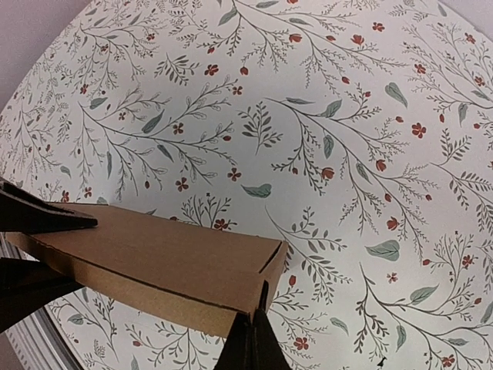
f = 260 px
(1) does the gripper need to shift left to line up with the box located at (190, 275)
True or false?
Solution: True.
